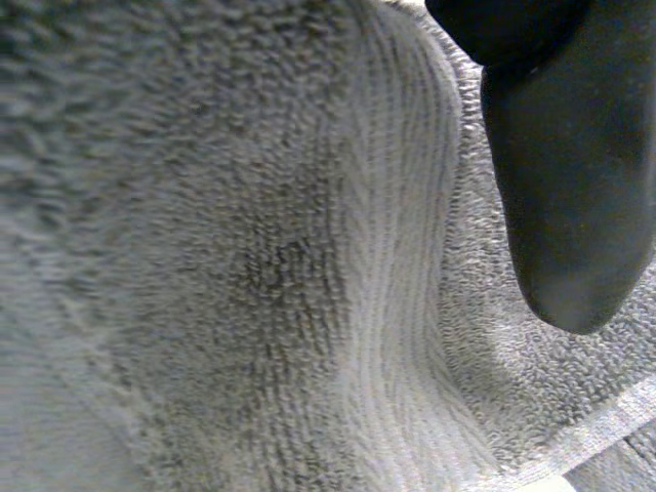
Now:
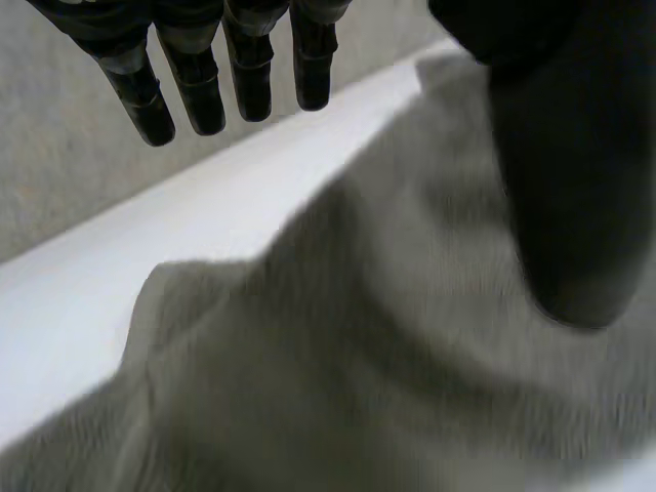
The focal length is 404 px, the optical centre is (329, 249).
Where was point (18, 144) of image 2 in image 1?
out of view
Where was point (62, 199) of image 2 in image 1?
out of view
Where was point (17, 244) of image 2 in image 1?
out of view
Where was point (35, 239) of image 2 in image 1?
out of view
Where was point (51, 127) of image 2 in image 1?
out of view
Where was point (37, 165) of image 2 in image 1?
out of view
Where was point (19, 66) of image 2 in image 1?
out of view
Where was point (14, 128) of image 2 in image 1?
out of view
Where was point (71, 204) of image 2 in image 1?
out of view
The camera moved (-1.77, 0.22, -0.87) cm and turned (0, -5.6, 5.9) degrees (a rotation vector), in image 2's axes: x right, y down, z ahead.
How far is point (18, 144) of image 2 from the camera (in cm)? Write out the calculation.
Same point in image 1: out of view, so can't triangulate
Depth by eye ~ 51.1 cm
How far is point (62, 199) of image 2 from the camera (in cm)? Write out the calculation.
Same point in image 1: out of view, so can't triangulate
Depth by eye ~ 55.2 cm
